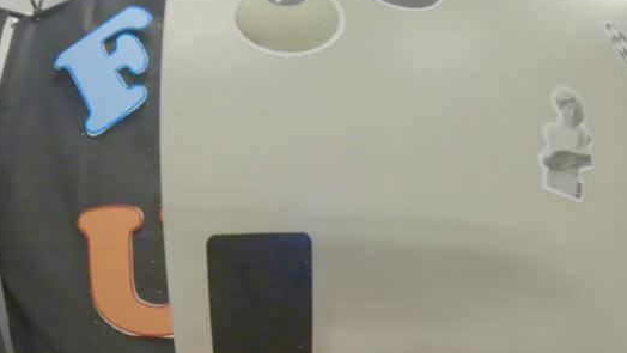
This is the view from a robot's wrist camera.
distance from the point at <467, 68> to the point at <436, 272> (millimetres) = 124
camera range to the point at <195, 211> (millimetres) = 164
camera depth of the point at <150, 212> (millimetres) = 701
